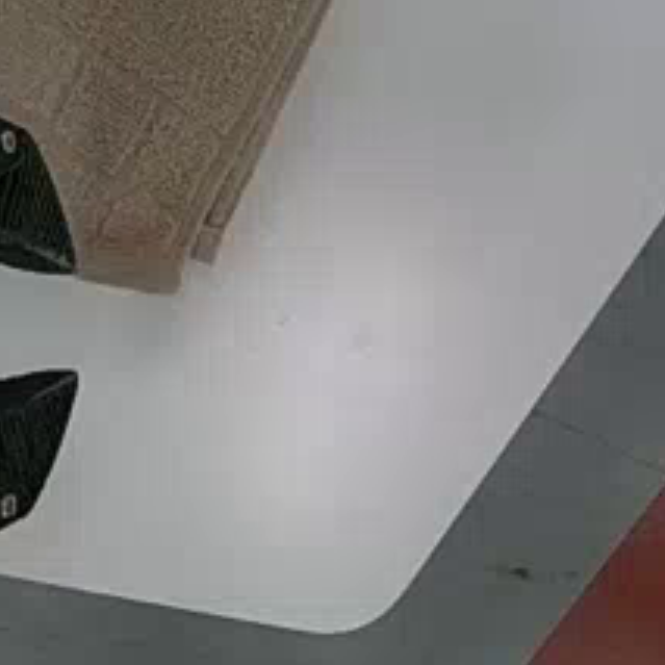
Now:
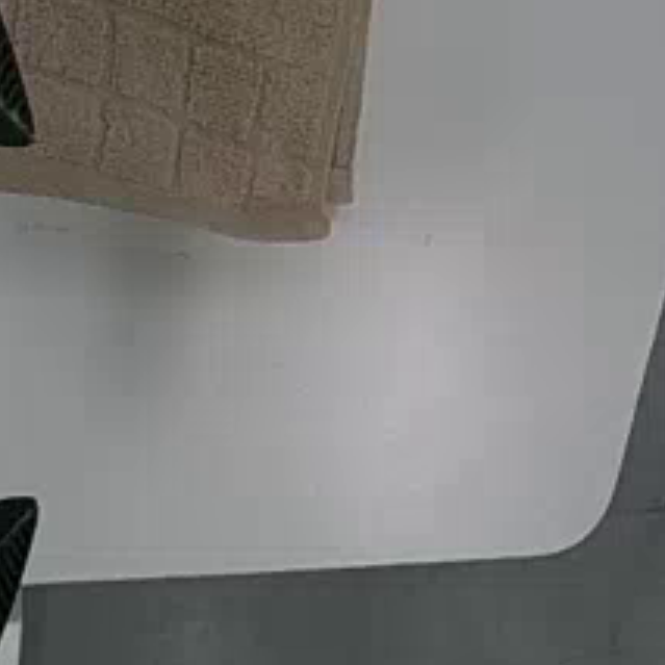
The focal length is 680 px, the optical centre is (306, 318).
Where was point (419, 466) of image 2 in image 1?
[209, 527]
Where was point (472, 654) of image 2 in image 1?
[288, 645]
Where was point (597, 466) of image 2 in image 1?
[392, 572]
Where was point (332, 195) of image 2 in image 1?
[197, 252]
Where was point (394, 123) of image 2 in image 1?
[285, 200]
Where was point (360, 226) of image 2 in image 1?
[216, 289]
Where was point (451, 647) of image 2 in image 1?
[270, 634]
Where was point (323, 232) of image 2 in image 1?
[177, 288]
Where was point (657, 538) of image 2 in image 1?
[495, 595]
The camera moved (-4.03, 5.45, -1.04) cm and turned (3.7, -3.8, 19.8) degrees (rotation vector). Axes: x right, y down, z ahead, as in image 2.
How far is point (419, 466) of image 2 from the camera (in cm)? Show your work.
Same point in image 1: (209, 527)
Lens distortion: small
With the camera's turn undone = (209, 527) rotated by (-3.7, 3.8, -19.8) degrees = (337, 588)
Shift in y = 588 - 466 = 122 px
Pixels from centre = 588 - 318 = 270 px
Depth = (focal length × move down - pixels from centre × move ahead) / shift = (680 × 5.45 - 270 × (-1.04)) / 122 = (3706 - (-280.8)) / 122 = 3986.8 / 122 = 32.7 cm
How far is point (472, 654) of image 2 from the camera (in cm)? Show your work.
Same point in image 1: (288, 645)
Lens distortion: small
With the camera's turn undone = (288, 645) rotated by (-3.7, 3.8, -19.8) degrees = (456, 680)
Shift in y = 680 - 654 = 26 px
Pixels from centre = 680 - 318 = 362 px
Depth = (focal length × move down - pixels from centre × move ahead) / shift = (680 × 5.45 - 362 × (-1.04)) / 26 = (3706 - (-376.48)) / 26 = 4082.48 / 26 = 157.0 cm
